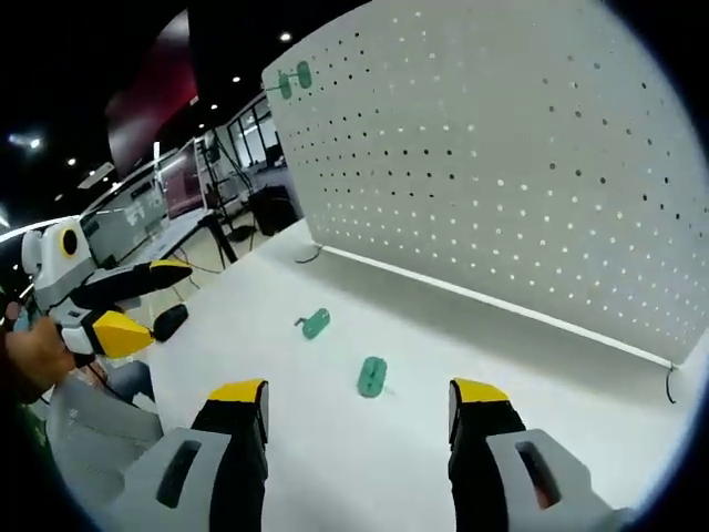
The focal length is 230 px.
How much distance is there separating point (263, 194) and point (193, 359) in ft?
7.975

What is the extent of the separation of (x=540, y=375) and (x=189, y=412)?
1.360 feet

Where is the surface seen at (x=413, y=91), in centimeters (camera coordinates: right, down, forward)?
(5.4, -17.8, 17.2)

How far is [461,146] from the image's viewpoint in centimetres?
18.1

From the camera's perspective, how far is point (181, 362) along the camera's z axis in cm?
28.0

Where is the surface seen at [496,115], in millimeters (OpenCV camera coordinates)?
(118, -135, 139)

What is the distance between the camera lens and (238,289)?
1.360 feet

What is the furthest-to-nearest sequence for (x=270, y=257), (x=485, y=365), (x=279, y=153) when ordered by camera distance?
1. (x=279, y=153)
2. (x=270, y=257)
3. (x=485, y=365)

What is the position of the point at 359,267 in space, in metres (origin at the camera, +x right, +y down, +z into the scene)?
(0.002, -0.011, 0.384)

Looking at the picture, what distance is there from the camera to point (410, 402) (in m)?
0.192

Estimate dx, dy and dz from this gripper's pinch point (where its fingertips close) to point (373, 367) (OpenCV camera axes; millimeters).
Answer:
(5, 39, 97)

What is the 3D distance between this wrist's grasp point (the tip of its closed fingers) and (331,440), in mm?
113

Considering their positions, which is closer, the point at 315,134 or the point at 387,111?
the point at 387,111

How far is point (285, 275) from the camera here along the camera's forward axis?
41.6cm

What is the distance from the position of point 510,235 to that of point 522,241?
14 millimetres

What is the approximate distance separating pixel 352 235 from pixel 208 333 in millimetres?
297

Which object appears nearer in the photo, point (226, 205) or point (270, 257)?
point (270, 257)

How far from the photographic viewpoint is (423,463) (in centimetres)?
14.1

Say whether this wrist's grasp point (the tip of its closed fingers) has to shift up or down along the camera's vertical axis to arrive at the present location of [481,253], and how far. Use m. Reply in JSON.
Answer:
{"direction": "up", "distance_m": 0.079}

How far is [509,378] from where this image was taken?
0.588ft

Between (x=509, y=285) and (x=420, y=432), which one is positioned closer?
(x=420, y=432)

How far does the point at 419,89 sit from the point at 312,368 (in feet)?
1.033

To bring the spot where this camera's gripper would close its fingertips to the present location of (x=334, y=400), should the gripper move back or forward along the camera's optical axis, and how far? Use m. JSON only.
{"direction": "forward", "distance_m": 0.082}

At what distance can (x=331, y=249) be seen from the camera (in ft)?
1.482

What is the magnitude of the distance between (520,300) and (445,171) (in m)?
0.171

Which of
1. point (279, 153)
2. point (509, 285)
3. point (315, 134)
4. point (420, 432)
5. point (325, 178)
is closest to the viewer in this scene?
point (420, 432)

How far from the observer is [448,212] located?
0.775 feet
